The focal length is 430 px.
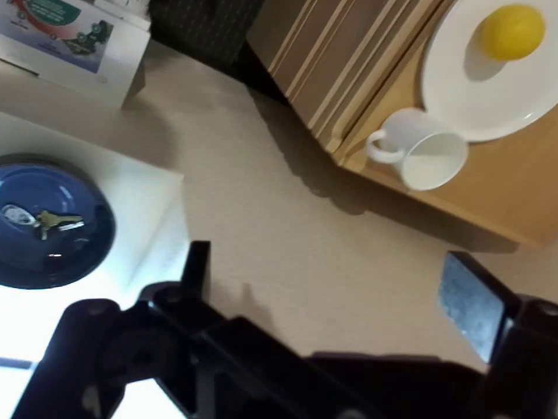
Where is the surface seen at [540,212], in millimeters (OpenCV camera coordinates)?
(493, 5, 839)

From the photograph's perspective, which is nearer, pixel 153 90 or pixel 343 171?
pixel 153 90

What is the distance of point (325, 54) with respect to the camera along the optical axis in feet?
2.516

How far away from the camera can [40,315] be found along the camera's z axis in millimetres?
645

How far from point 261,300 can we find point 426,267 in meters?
0.421

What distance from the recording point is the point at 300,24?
35.59 inches

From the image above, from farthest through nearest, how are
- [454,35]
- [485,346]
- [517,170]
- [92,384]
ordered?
1. [517,170]
2. [454,35]
3. [485,346]
4. [92,384]

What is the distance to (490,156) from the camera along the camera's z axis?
721 millimetres

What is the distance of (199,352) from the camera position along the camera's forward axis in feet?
0.305

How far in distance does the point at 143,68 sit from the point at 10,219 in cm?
46.7

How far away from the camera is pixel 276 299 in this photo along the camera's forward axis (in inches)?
18.52

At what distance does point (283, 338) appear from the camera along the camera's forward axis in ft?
1.397

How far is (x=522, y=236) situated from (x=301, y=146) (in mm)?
485

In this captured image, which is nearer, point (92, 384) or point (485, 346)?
point (92, 384)

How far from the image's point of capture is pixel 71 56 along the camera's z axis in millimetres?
592

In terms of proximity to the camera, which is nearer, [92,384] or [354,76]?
[92,384]

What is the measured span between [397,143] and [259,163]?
274mm

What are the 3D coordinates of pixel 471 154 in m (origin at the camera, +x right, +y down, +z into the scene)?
(0.309, -0.088, 0.708)

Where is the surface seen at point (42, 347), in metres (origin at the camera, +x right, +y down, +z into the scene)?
(-0.395, 0.230, 0.688)

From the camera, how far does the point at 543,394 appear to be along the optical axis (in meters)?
0.082

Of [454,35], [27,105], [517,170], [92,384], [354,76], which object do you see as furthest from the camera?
[517,170]

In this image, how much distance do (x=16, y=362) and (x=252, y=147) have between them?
0.550 m

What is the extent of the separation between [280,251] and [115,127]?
0.289 m
